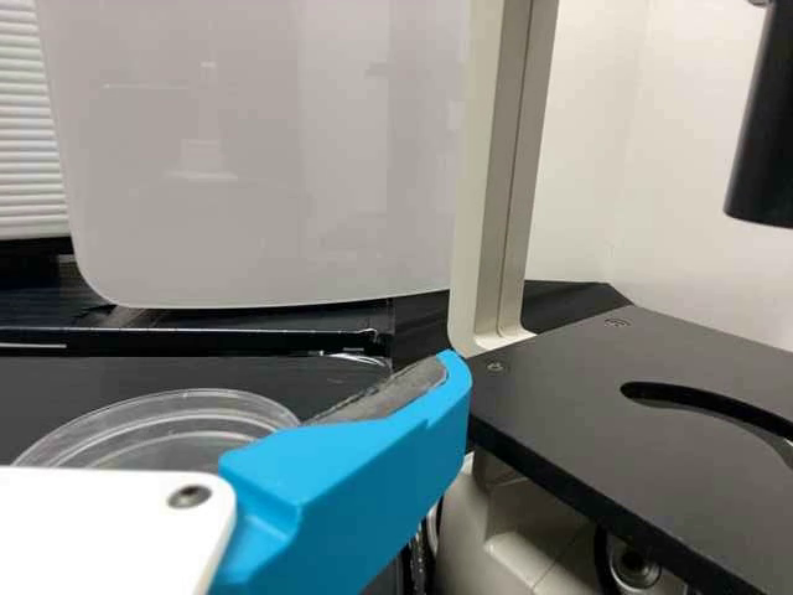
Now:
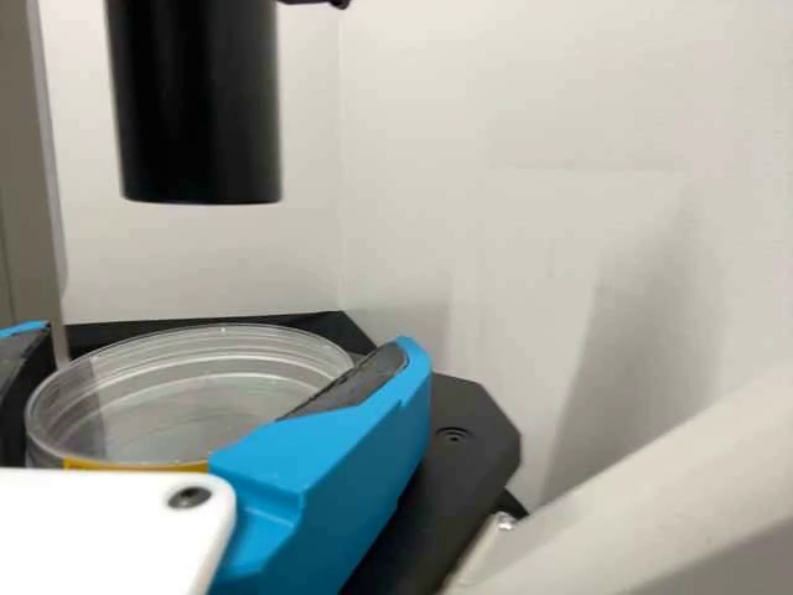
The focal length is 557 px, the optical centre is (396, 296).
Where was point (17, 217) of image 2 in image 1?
[515, 248]
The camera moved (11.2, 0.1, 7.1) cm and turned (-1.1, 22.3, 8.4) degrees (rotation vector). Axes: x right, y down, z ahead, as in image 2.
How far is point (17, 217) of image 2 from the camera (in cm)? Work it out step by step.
In image 1: (515, 248)
Lens distortion: small
Without the rotation = (515, 248) rotated by (1.1, -22.3, -8.4) degrees = (287, 237)
Parallax in x = 287 − 17 = 270 px
Pixels from centre = 287 − 396 = -109 px
Depth = (focal length × move right − pixels from centre × move ahead) ÷ parallax = (557 × 11.2 − (-109) × 7.1) ÷ 270 = (6238.4 − (-773.9)) ÷ 270 = 7012.3 ÷ 270 = 26.0 cm
